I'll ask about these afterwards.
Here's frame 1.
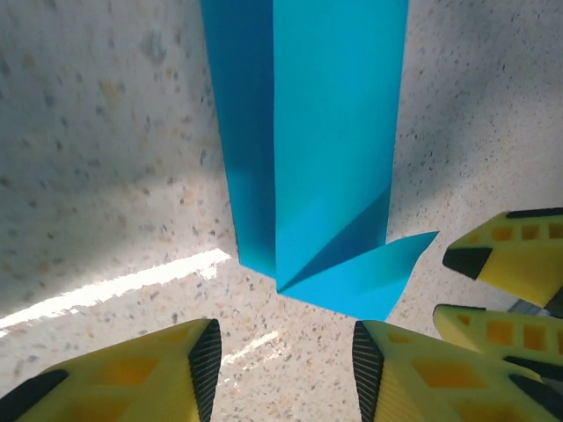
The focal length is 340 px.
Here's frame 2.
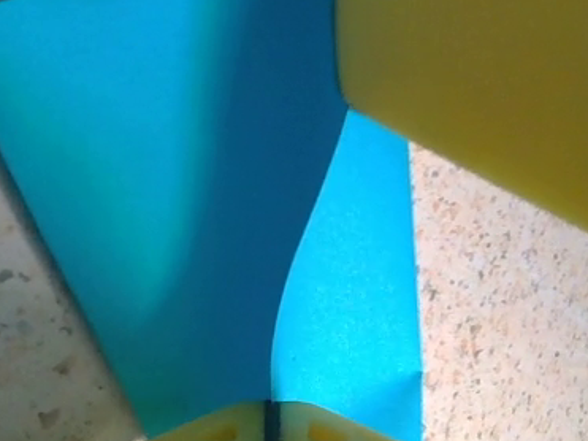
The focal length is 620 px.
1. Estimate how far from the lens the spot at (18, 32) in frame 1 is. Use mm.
The camera is separated from the spot at (18, 32) in frame 1 by 81mm.
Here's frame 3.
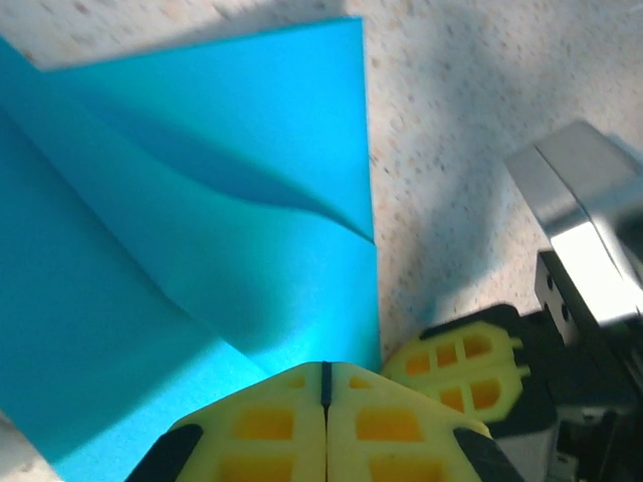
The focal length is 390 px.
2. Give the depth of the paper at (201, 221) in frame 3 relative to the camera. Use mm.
The paper at (201, 221) in frame 3 appears at a camera distance of 85mm.
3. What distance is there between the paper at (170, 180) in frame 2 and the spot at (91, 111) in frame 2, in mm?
The distance of the paper at (170, 180) in frame 2 from the spot at (91, 111) in frame 2 is about 16mm.
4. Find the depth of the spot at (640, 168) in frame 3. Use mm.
Relative to the camera, the spot at (640, 168) in frame 3 sits at a depth of 83mm.
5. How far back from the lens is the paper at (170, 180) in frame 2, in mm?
The z-distance from the camera to the paper at (170, 180) in frame 2 is 90mm.
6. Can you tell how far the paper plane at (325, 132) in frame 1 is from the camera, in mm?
The paper plane at (325, 132) in frame 1 has a depth from the camera of 134mm.
